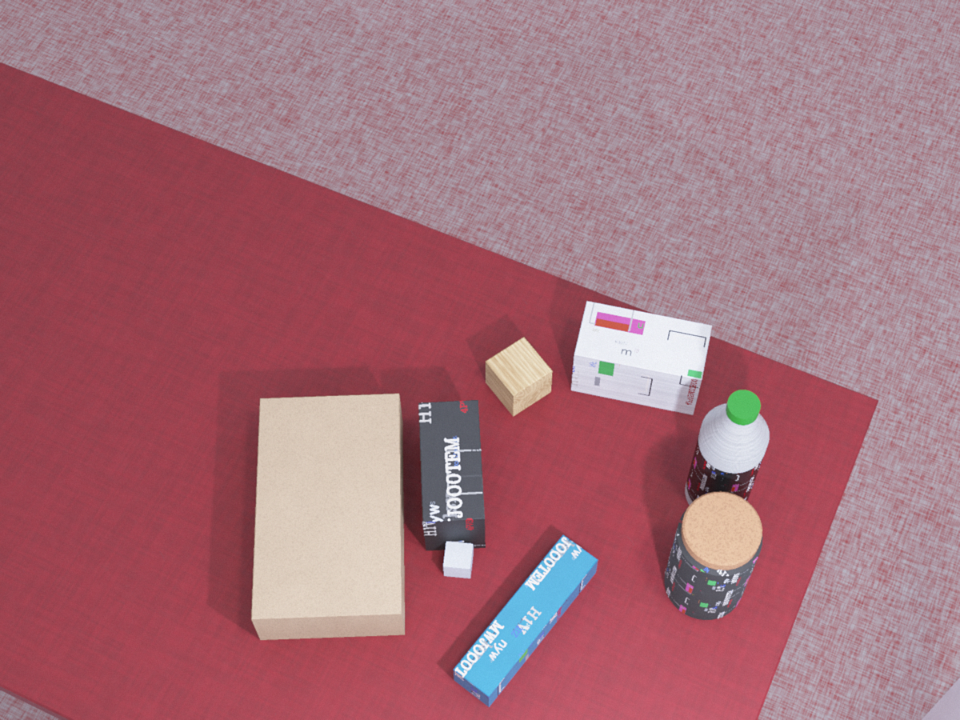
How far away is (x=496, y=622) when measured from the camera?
4.779ft

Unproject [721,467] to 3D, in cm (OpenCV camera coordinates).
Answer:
(22.7, 10.1, 143.5)

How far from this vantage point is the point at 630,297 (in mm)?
2724

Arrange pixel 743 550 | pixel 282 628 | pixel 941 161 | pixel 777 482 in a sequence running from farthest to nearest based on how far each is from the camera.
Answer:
1. pixel 941 161
2. pixel 777 482
3. pixel 282 628
4. pixel 743 550

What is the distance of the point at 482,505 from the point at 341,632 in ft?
0.605

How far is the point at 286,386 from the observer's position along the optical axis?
162.2 cm

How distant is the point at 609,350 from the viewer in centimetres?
154.7

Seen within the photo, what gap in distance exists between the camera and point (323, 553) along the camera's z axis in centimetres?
146.4

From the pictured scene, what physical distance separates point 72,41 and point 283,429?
1760mm

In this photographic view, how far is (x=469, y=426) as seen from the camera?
1.511m

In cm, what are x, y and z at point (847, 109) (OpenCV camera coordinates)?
(70.5, -48.1, 291.9)

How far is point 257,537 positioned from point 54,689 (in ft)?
0.801

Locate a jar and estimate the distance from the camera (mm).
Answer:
(713, 555), 1368 mm

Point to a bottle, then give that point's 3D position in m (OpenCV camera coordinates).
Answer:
(729, 448), at (0.231, 0.082, 1.412)

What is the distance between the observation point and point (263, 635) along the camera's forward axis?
1.477 m

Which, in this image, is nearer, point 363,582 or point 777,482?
point 363,582

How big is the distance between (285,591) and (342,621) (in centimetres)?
6.1

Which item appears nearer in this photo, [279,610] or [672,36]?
[279,610]

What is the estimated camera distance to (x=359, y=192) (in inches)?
111.78
